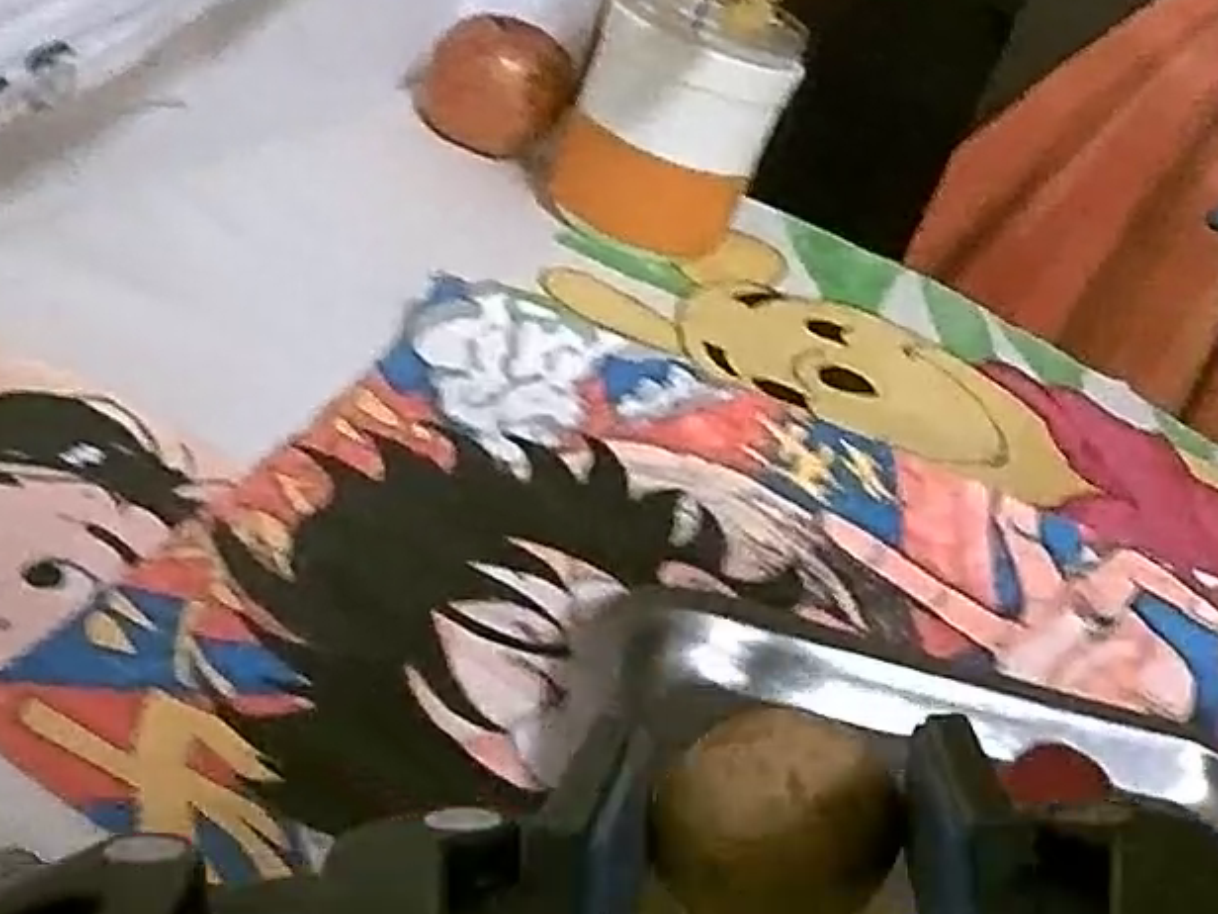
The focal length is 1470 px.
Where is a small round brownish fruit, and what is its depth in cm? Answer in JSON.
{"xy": [491, 95], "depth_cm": 60.9}
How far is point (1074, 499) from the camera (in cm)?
52.9
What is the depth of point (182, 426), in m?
0.355
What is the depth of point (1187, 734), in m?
0.388
